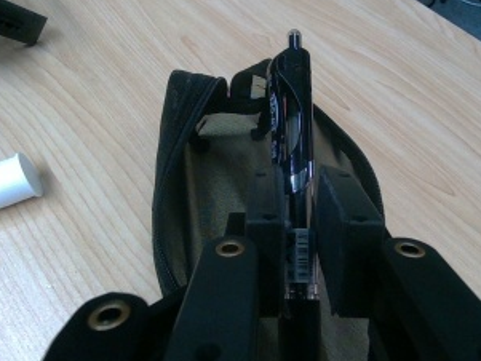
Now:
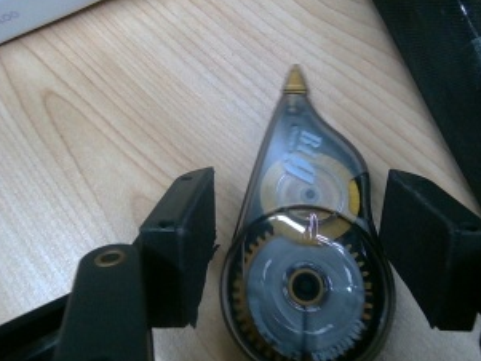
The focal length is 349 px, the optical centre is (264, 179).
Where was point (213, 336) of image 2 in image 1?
out of view
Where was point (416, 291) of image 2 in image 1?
on the gripper
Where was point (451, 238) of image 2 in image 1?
on the gripper
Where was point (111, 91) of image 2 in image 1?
out of view
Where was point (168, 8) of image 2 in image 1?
[36, 223]
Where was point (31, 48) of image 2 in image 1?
out of view
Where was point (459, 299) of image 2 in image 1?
on the gripper
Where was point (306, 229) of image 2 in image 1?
out of view
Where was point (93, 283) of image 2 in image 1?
on the gripper
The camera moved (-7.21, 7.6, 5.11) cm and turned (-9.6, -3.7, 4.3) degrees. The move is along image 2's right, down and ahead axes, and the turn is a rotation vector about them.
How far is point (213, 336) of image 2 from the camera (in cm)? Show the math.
In image 1: out of view, so can't triangulate
Depth by eye ≈ 10.3 cm
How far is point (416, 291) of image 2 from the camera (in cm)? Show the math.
In image 1: it moves with the camera, so can't triangulate
Depth by eye ≈ 7.9 cm
